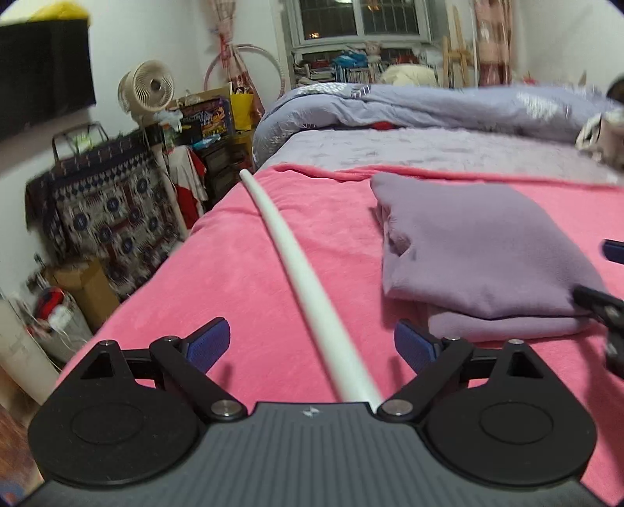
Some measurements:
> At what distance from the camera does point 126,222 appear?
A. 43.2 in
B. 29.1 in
A
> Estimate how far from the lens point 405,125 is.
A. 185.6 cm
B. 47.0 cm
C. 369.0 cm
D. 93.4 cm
D
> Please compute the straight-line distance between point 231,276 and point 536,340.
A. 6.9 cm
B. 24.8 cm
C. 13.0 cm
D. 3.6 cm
B
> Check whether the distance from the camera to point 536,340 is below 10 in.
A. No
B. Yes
B
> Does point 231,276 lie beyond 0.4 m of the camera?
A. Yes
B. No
B
